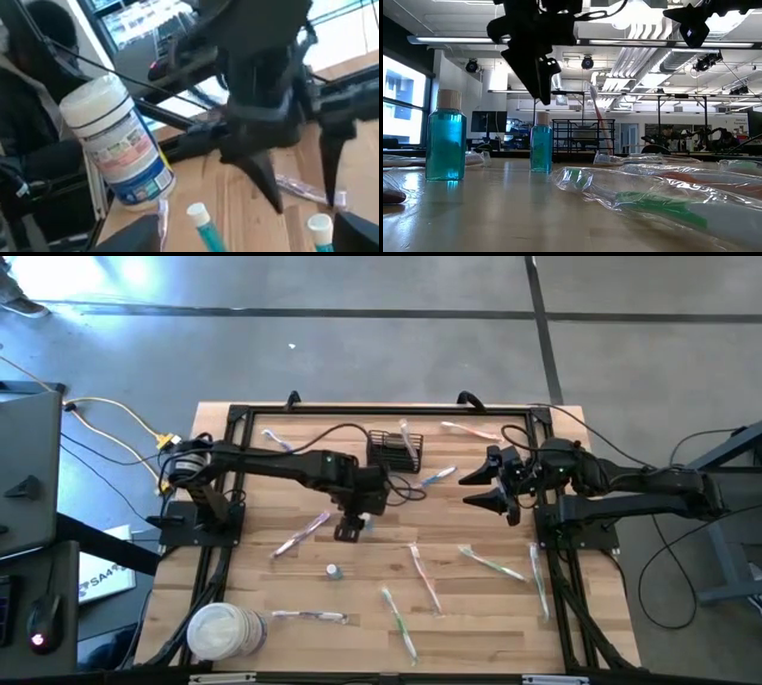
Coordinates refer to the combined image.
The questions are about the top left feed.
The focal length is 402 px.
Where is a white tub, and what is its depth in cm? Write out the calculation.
Pixel: (116, 141)
Opposite edges: (90, 159), (145, 126)
Apparent size = sqrt((145 - 90)^2 + (159 - 126)^2) = 64 px
Real size ≈ 10.1 cm
Depth = focal length * real size / apparent size = 402 * 10.1 / 64 = 63.4 cm
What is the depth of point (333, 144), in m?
0.32
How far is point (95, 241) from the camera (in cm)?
66.7
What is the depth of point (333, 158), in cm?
33.2
